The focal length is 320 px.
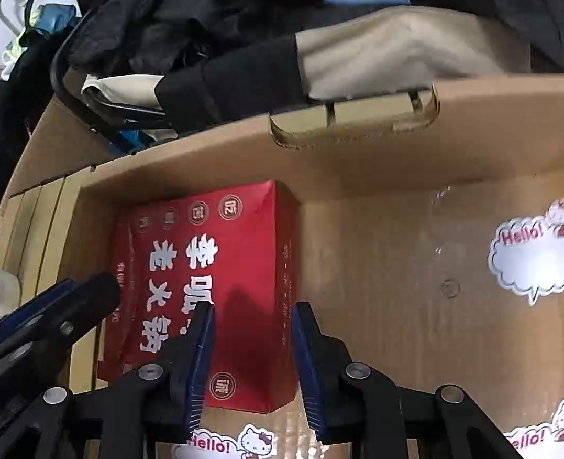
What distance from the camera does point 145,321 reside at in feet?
0.493

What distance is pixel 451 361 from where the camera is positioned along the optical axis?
128 millimetres

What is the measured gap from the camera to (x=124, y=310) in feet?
0.514

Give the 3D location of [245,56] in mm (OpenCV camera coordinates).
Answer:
(-28, -145, 241)

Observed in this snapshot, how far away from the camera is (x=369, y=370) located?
81 millimetres

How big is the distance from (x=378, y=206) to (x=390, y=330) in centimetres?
6.4

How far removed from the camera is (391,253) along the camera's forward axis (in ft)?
0.511

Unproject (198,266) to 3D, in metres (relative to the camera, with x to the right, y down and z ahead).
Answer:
(-0.040, 0.018, 0.151)

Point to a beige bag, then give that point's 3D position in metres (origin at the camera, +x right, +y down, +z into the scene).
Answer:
[440, 45], at (0.119, -0.132, 0.187)

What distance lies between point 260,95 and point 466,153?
0.190m

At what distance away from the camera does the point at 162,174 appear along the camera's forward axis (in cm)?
15.4

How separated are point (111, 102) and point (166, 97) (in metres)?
0.104

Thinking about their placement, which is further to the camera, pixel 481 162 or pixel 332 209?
pixel 332 209

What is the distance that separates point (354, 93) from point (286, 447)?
0.821ft

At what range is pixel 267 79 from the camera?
0.830ft

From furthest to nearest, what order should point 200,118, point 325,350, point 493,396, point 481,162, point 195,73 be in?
point 200,118, point 195,73, point 481,162, point 493,396, point 325,350

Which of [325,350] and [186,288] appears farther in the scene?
[186,288]

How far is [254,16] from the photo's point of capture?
0.259 meters

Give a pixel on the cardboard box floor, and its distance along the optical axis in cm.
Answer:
(387,291), 15.0 cm
